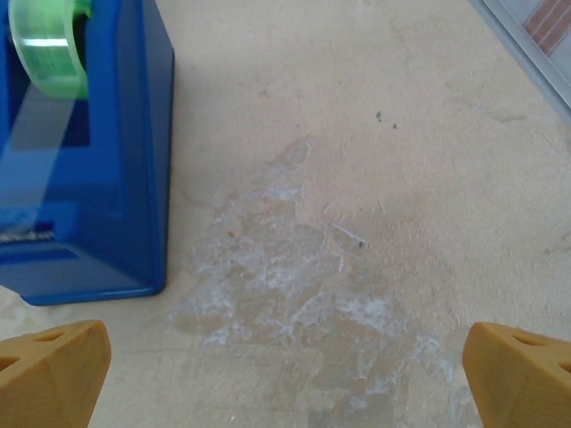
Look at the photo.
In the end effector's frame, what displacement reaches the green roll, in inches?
left 3.4 in; up 3.0 in; forward 2.8 in
